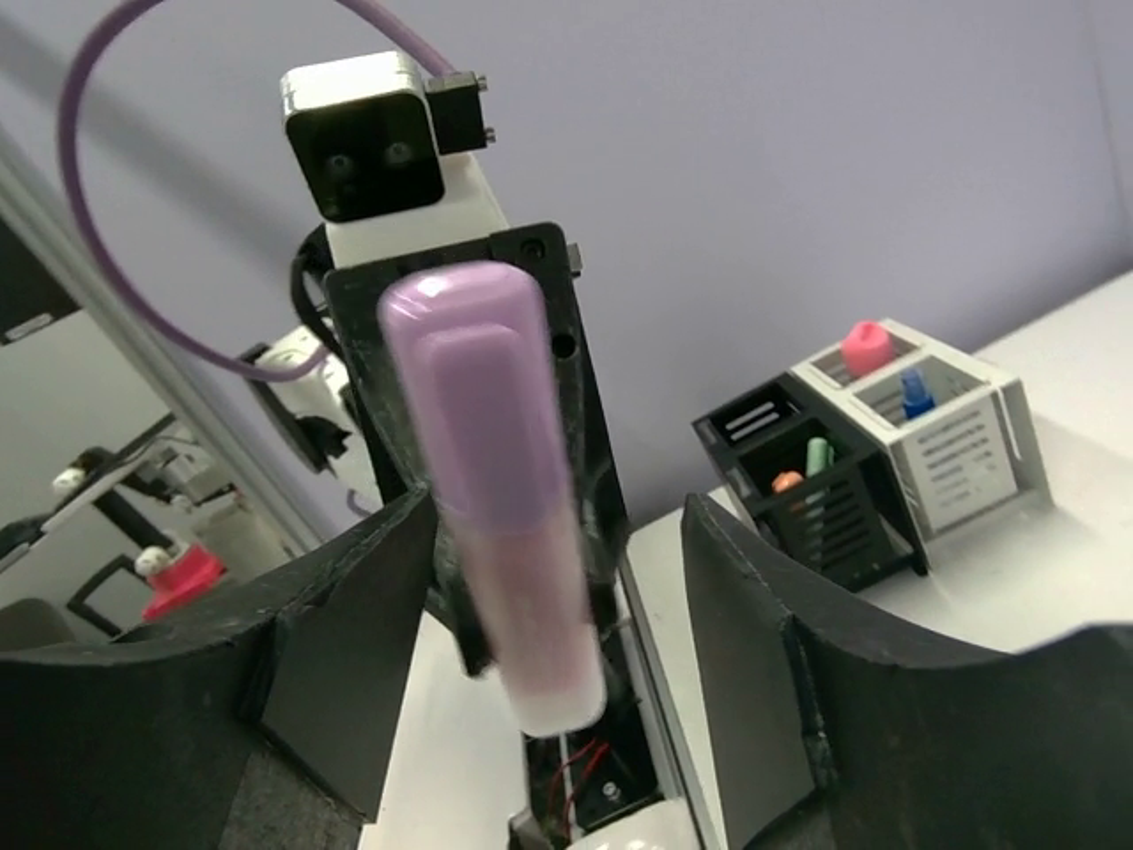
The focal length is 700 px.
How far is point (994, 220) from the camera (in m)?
0.787
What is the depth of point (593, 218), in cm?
73.2
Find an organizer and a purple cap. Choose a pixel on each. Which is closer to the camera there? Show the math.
Organizer: pixel (843, 523), depth ≈ 54.6 cm
Purple cap: pixel (466, 326), depth ≈ 10.5 cm
Compare the depths: 10.5 < 54.6
Closer to the camera: purple cap
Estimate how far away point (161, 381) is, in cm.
71.0
